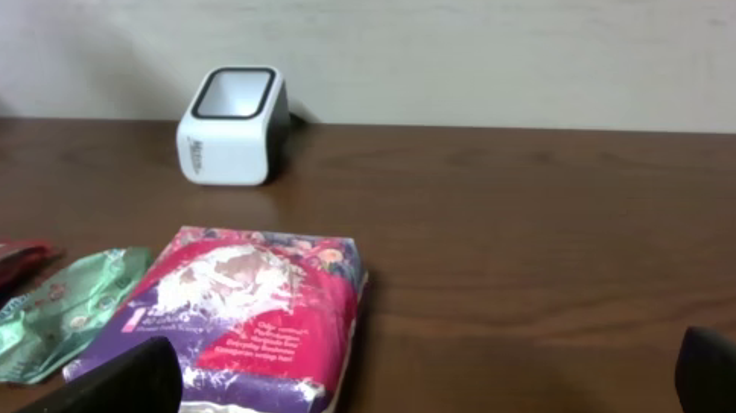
**Question:** How far apart are the jaw tips and the mint-green packet?
**Answer:** 297 mm.

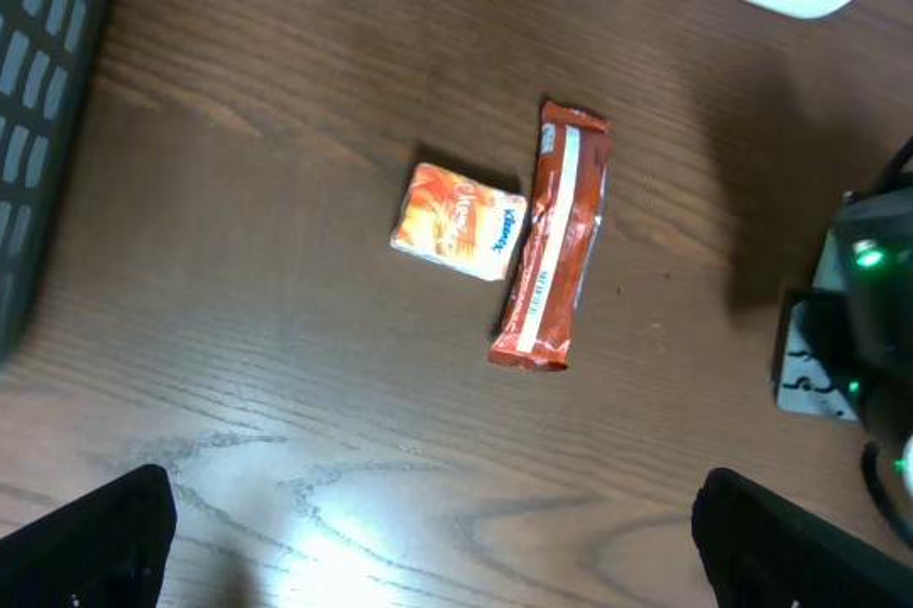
**Question:** How far apart are the jaw tips and the orange packet at x=530, y=347?
**Answer:** 262 mm.

